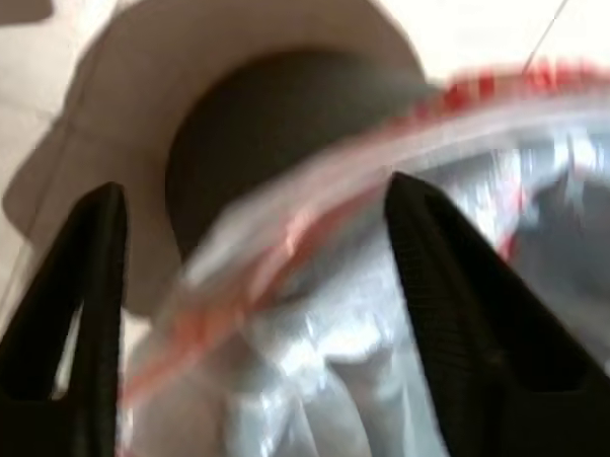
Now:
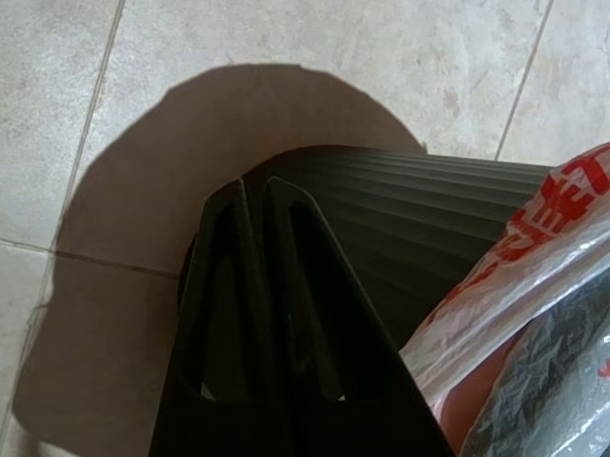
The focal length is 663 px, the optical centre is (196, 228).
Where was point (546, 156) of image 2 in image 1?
hidden
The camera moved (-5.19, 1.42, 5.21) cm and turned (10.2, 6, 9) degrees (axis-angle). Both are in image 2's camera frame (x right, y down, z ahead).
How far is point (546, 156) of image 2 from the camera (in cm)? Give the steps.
In image 1: hidden, so can't triangulate
Depth by eye ≈ 53.0 cm
